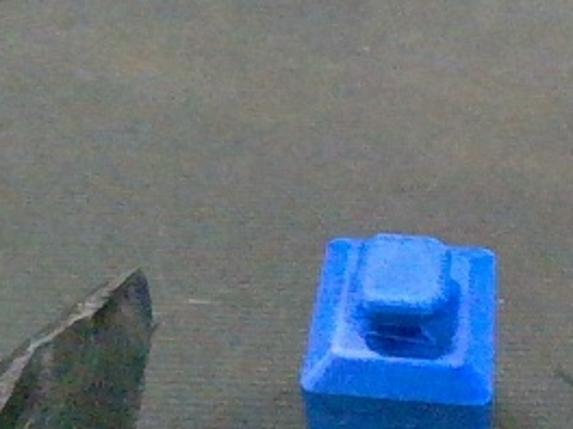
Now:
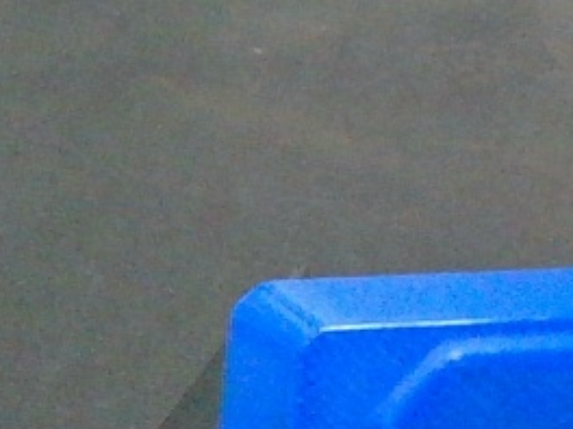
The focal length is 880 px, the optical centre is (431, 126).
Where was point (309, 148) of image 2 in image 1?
[115, 80]
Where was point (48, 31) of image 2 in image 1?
out of view
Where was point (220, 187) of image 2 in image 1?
out of view
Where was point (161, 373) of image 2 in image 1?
out of view
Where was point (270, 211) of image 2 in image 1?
[52, 171]
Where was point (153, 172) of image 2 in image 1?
out of view
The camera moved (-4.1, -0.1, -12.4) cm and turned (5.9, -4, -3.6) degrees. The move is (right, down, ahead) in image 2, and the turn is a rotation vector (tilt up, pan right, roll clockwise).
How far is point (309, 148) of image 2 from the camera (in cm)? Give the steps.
Match in image 1: (115, 80)
Lens distortion: small
With the camera's turn undone = (115, 80) rotated by (-5.9, 4, 3.6) degrees = (184, 153)
Disparity in x = 184 - 309 = -125 px
Pixels from centre = 184 - 431 = -247 px
Depth = (focal length * move right - pixels from centre * move ahead) / disparity = (880 * (-4.1) - (-247) * (-12.4)) / (-125) = (-3608 - 3062.8) / (-125) = -6670.8 / (-125) = 53.4 cm
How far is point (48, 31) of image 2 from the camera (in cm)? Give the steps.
Match in image 1: out of view, so can't triangulate
Depth by eye ≈ 63.8 cm
